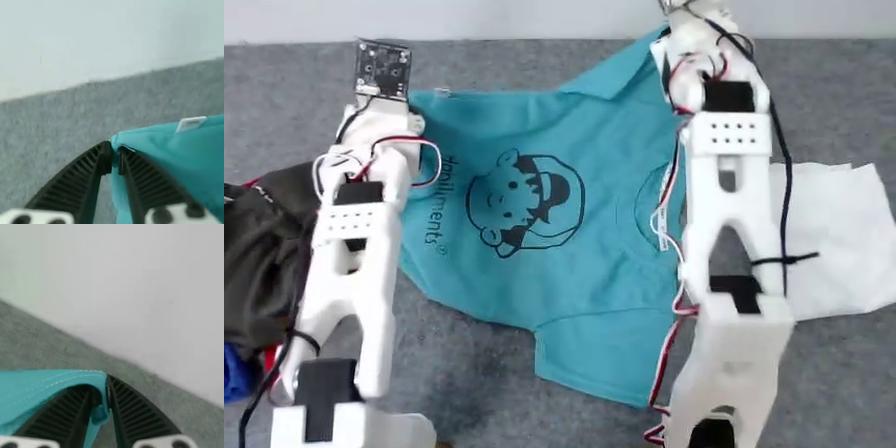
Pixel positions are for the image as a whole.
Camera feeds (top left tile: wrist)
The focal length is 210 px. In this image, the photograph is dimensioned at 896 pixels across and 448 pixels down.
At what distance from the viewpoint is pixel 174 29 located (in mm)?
273

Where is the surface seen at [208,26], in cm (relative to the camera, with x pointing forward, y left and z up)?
(27.2, -12.6, 11.2)

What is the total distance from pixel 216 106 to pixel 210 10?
143mm

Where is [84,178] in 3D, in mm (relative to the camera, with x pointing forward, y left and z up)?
(98, 12, -30)

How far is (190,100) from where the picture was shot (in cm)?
22.9

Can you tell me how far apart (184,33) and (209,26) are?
0.112 ft

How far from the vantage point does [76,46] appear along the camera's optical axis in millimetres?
278

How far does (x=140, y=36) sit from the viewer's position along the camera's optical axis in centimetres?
27.4

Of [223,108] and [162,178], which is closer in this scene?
[162,178]

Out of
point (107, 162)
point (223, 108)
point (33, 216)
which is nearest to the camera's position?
point (33, 216)

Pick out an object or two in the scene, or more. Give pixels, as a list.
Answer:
- teal shirt (200, 154)

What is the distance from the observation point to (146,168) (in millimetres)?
103

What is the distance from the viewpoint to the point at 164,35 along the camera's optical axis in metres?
0.272

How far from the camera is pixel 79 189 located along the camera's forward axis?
0.090m

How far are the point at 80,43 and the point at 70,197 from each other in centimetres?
22.8

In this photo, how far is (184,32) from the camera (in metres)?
0.272

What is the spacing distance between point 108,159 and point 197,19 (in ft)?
0.799

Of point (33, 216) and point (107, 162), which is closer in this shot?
point (33, 216)
